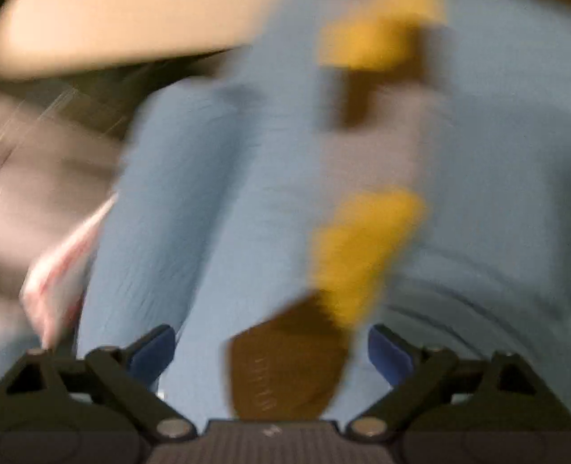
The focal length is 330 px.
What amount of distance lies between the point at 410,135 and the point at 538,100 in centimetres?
7.2

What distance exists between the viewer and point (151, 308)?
448 mm

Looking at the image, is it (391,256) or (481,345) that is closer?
(481,345)

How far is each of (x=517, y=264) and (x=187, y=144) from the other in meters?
0.41

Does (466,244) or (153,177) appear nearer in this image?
(466,244)

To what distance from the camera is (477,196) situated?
12.0 centimetres

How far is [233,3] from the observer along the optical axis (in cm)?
69.4

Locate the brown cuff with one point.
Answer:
(289, 371)

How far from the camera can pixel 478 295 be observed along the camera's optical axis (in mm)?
108

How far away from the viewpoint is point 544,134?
9.9 cm

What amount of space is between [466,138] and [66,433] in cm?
17.3

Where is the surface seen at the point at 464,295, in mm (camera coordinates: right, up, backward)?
(69, -23, -113)

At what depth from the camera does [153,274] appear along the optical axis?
0.44 m

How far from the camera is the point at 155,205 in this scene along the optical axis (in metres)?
0.43

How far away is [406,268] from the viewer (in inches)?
5.49

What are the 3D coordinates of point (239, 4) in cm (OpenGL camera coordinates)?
(-10.9, 58.2, -69.8)

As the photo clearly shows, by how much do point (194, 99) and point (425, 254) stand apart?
40.6cm

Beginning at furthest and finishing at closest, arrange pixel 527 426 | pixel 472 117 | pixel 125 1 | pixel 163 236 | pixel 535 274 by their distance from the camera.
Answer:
pixel 125 1 → pixel 163 236 → pixel 472 117 → pixel 535 274 → pixel 527 426
